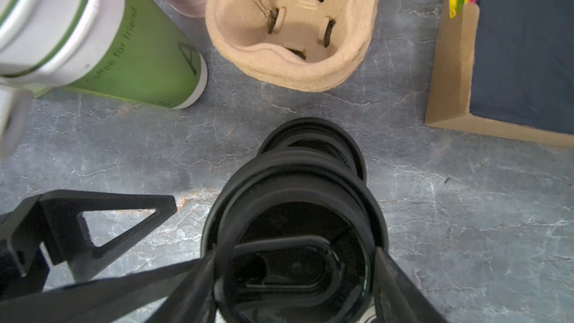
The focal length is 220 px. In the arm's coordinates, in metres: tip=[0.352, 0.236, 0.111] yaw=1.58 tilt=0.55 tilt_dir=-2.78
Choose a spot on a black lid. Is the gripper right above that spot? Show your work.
Black lid: pixel (296, 220)
Spot straight below the gripper: (292, 262)
Offset right in the image ≈ 0.003 m
Offset up in the image ≈ 0.018 m
Image right, in the arm's axes = (cos(yaw), sin(yaw)) = (cos(1.58), sin(1.58)) = (-0.009, 1.000)
Image up, in the arm's axes = (-sin(yaw), cos(yaw)) = (-1.000, -0.009)
Move = offset right × image right + offset up × image up = 0.003 × (-0.009, 1.000) + 0.018 × (-1.000, -0.009) = (-0.018, 0.003) m
Target = tip + move = (0.352, 0.236) + (-0.018, 0.003) = (0.334, 0.239) m
Distance to move = √((-0.018)² + 0.003²) = 0.018 m
Lined up (within 0.02 m)? 0.018 < 0.02, so yes
